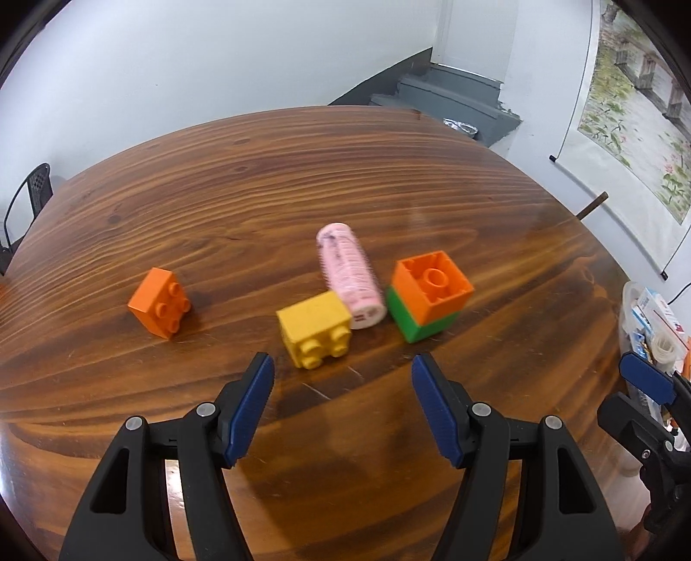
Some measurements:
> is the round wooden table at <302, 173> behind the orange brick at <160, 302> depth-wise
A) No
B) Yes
B
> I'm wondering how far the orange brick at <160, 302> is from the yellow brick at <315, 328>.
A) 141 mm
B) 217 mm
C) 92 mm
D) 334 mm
C
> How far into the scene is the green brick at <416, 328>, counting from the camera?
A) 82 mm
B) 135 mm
B
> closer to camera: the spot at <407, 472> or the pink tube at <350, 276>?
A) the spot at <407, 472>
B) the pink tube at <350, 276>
A
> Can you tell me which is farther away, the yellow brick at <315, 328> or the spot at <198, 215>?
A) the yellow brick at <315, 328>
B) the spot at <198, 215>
B
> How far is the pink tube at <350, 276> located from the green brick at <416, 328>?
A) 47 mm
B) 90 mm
A
